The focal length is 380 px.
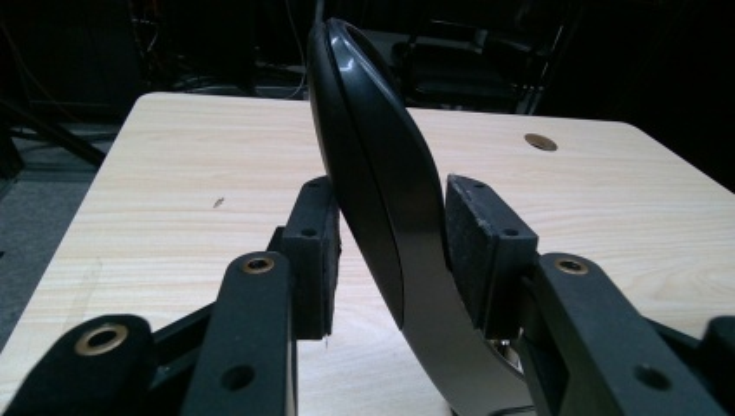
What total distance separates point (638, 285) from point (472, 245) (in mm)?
366

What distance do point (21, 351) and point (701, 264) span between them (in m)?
0.59

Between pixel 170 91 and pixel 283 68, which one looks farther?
pixel 283 68

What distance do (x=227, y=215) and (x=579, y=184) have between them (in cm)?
42.8

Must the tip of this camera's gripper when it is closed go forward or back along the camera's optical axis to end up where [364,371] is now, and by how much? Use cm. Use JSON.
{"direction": "forward", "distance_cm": 13.9}

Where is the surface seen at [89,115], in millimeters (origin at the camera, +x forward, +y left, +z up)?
(1341, 1000, 335)

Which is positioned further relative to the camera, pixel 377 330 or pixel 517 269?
pixel 377 330

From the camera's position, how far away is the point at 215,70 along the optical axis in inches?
67.45

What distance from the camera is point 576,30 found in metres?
1.16

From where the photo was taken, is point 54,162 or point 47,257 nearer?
point 47,257

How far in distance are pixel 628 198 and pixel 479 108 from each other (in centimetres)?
88.4

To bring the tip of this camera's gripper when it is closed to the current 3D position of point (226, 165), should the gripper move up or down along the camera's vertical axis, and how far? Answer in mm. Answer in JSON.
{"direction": "up", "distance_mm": 47}

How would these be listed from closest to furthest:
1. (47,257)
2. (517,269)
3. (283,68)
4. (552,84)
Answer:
(517,269) < (47,257) < (552,84) < (283,68)

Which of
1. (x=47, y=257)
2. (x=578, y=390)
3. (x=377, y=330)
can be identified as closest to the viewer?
(x=578, y=390)

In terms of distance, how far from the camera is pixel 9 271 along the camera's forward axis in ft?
3.24

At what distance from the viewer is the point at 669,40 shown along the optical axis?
1.16 metres

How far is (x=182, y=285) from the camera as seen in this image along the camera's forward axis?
277mm

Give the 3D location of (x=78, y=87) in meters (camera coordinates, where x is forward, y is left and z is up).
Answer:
(1.283, 0.993, 0.416)

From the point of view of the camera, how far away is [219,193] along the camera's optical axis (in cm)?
35.8

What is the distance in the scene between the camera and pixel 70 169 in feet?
4.28

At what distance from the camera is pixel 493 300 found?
83mm

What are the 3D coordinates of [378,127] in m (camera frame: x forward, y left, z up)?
(0.082, -0.002, 0.018)

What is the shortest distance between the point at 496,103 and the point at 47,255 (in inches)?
56.98

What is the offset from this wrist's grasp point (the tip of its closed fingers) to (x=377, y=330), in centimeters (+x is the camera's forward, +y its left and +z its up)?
(16.4, 0.3, -8.7)

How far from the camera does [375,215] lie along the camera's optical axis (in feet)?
0.30

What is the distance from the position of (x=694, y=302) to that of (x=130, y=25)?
5.292 feet

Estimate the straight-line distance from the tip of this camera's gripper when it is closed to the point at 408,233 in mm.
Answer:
19
